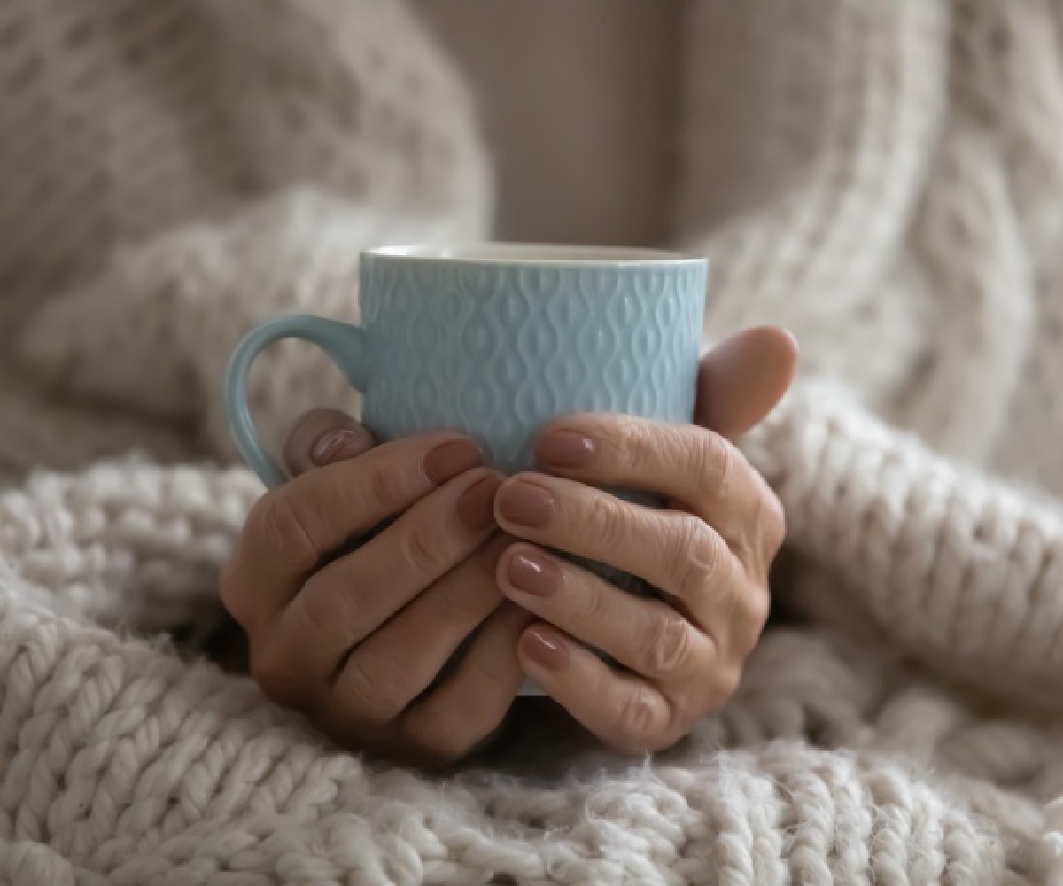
Can you tell how far the light blue mug seen at 502,342 is from the camera, in centimetres?
Answer: 46.6 cm
Find the depth of the spot at 861,209. (Unit: centimetres)
Answer: 67.3 cm
Need the farther of the spot at 838,206 and the spot at 964,603 from the camera.
Answer: The spot at 838,206
